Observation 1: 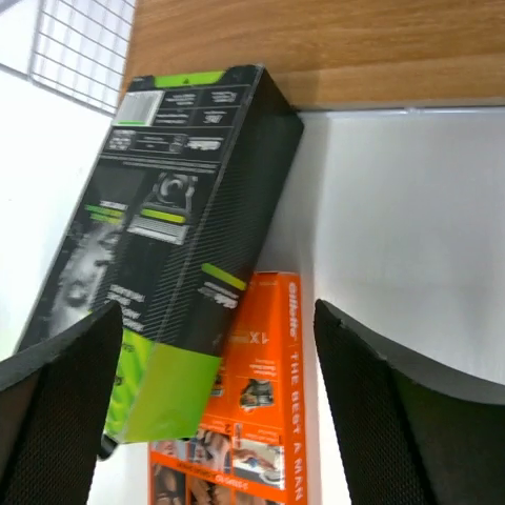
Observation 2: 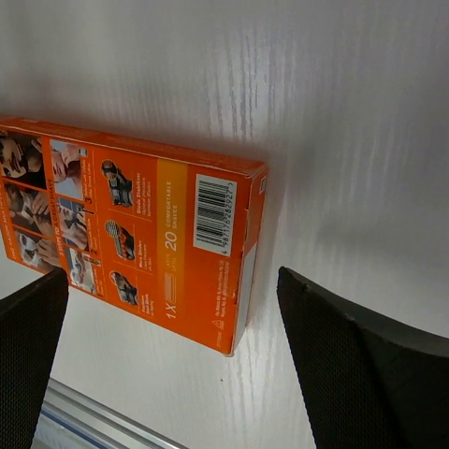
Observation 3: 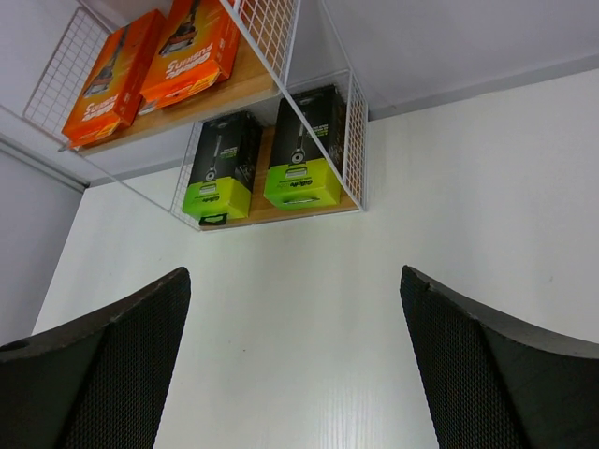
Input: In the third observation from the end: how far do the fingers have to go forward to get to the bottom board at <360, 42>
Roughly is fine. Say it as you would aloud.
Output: Five inches.
